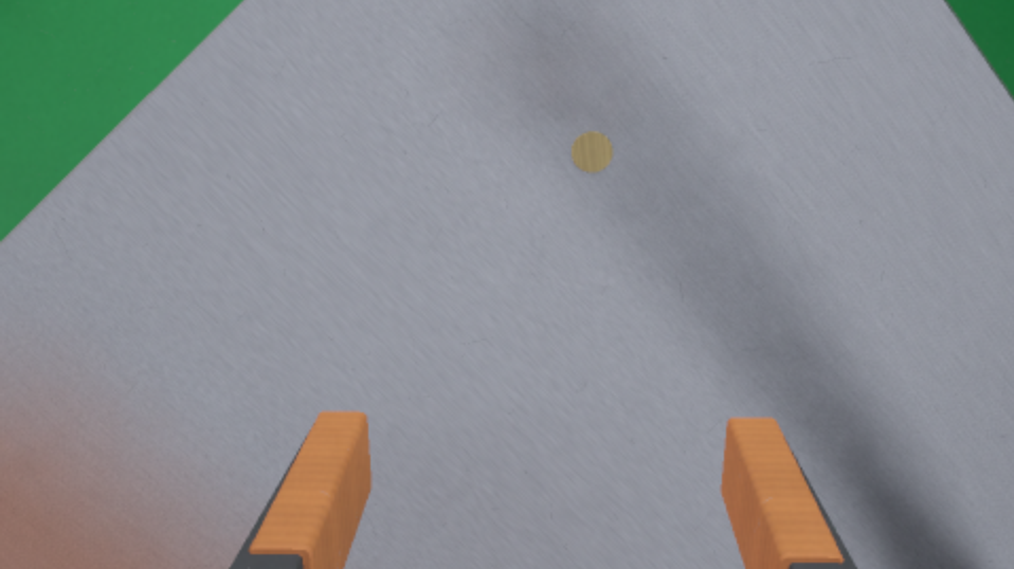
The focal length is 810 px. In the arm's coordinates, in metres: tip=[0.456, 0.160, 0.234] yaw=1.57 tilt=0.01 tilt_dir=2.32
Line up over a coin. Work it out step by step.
Coin: at (591, 151)
Where the gripper would land: (547, 156)
Gap right in the picture ≈ 0.024 m
Gap up in the picture ≈ 0.004 m
Picture right, in the arm's axes = (cos(yaw), sin(yaw)) = (cos(1.57), sin(1.57)) = (0.001, 1.000)
Picture up, in the arm's axes = (-sin(yaw), cos(yaw)) = (-1.000, 0.001)
Move = gap right * picture right + gap up * picture up = 0.024 * (0.001, 1.000) + 0.004 * (-1.000, 0.001) = (-0.004, 0.024) m
Goal = tip + move = (0.456, 0.160) + (-0.004, 0.024) = (0.452, 0.184) m
Distance to move = sqrt((-0.004)^2 + 0.024^2) = 0.024 m
Lined up already (within 0.02 m)? 0.024 >= 0.02, so no
